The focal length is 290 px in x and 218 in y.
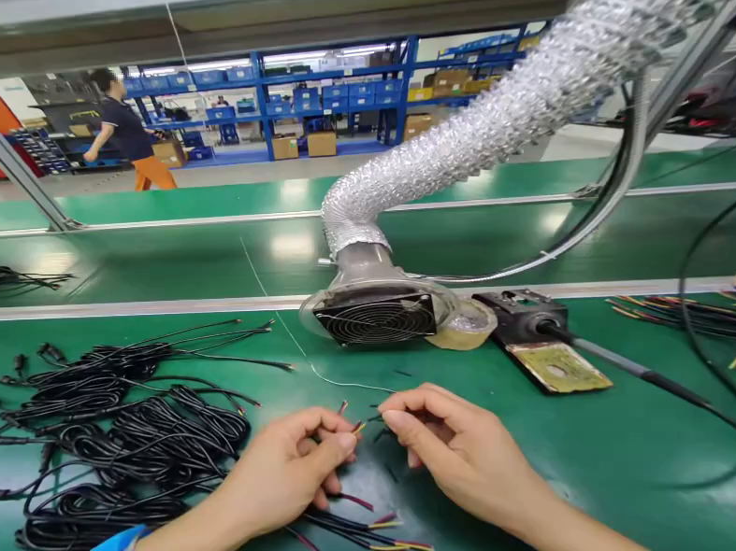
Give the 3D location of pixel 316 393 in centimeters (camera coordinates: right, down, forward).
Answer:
(-6.1, 18.4, 35.0)

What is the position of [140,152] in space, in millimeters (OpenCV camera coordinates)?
(-1751, -1283, 1886)

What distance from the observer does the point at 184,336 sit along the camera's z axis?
0.379 m

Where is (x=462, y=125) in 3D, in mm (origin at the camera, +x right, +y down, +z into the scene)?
(83, -184, 296)

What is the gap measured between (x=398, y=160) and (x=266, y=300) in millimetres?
334

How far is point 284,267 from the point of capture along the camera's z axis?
926mm

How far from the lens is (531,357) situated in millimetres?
420

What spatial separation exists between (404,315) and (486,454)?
0.511 feet

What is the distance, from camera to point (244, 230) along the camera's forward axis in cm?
80.6

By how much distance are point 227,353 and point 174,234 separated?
1.813ft

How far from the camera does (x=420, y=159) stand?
12.68 inches

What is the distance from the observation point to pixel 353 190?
37.8cm

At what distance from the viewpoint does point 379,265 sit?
41.0 centimetres

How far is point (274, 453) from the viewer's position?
220 millimetres

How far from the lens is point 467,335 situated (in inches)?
16.23
